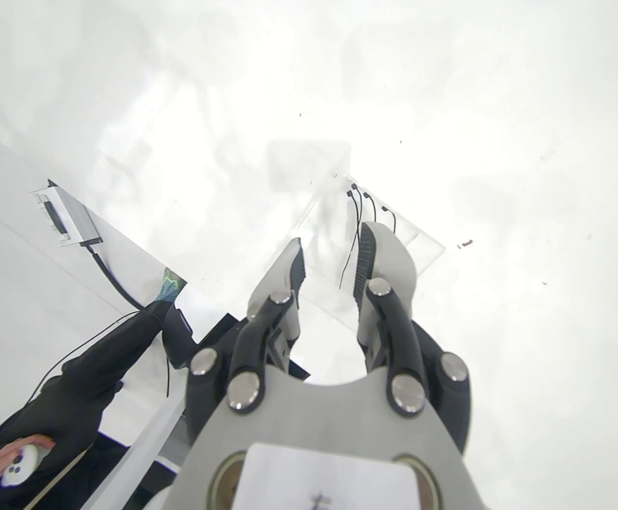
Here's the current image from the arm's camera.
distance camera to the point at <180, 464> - 466 mm
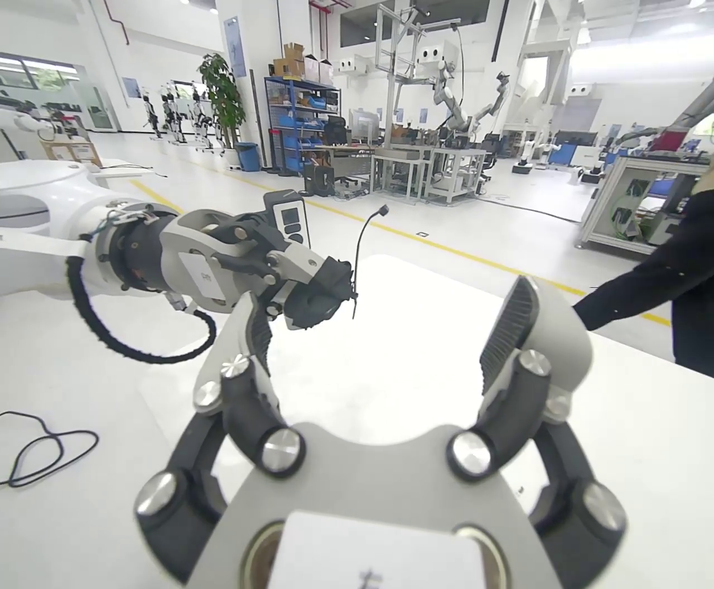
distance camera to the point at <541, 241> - 2845 mm
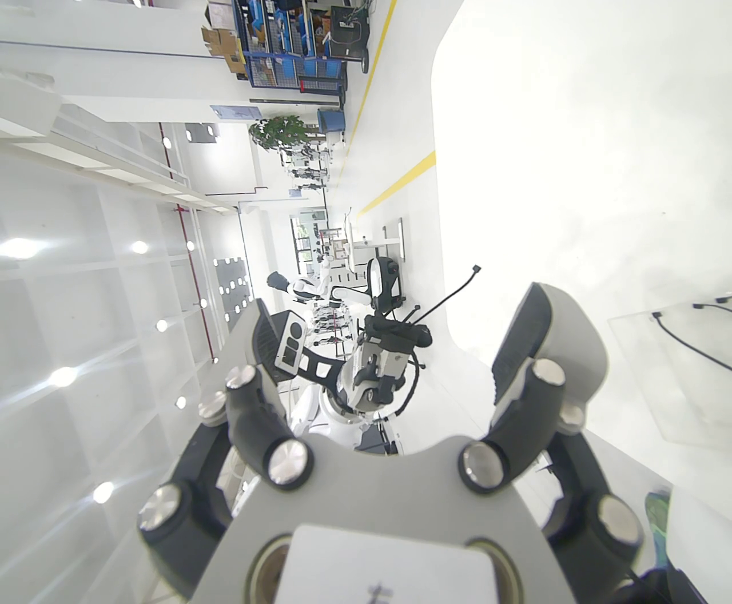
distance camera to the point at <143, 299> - 4560 mm
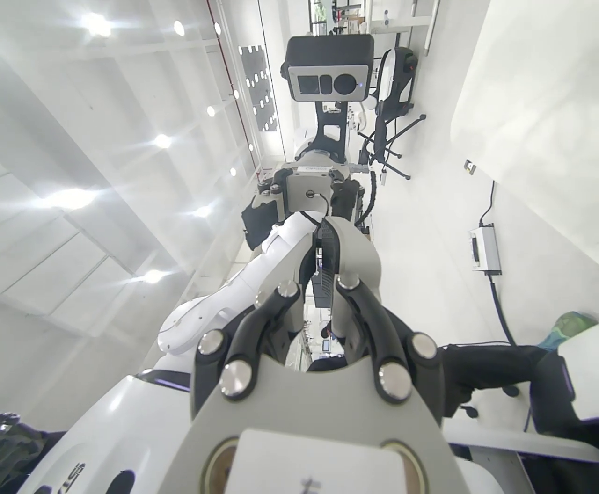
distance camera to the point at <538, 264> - 924 mm
